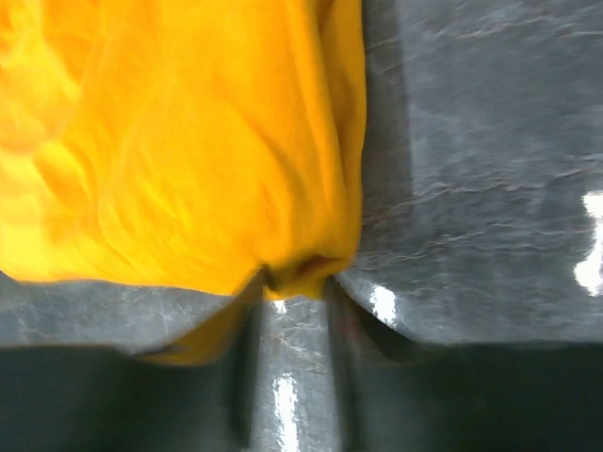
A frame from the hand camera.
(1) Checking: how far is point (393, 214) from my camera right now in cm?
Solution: 14.4cm
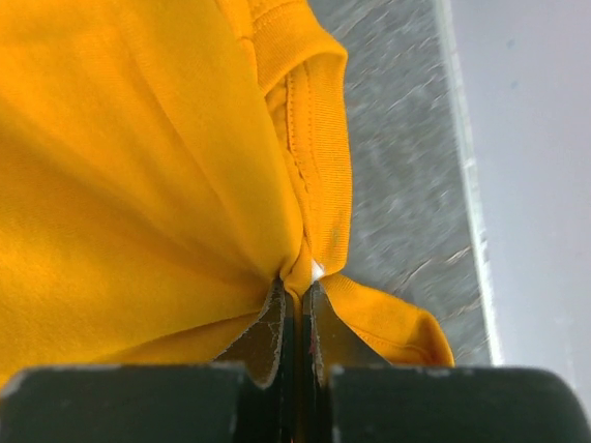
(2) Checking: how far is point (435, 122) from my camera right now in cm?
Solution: 18.1cm
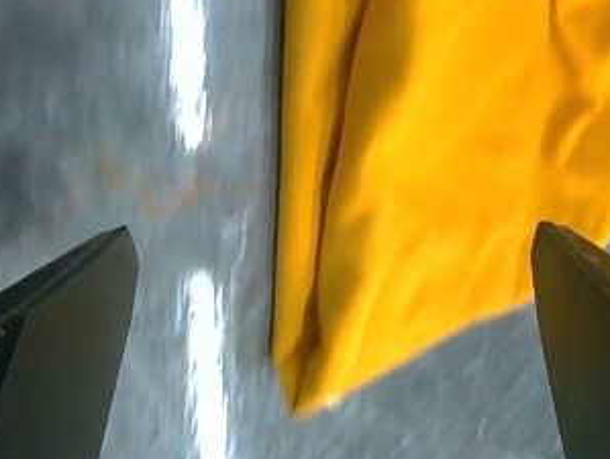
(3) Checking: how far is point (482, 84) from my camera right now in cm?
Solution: 22.0cm
